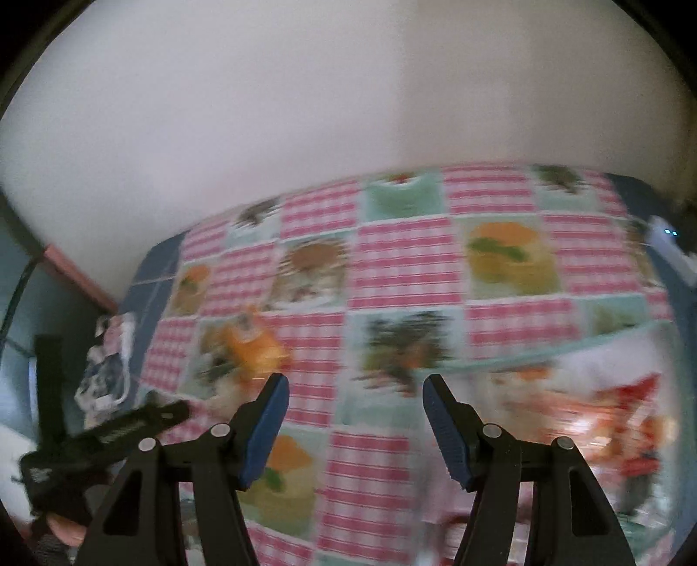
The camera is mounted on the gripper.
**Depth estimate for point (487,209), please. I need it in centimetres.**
28.7

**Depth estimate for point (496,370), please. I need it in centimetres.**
19.1

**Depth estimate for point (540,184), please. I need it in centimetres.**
27.4

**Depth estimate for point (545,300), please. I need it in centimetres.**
21.8

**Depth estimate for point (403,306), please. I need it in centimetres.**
26.7

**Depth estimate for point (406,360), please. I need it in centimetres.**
23.9

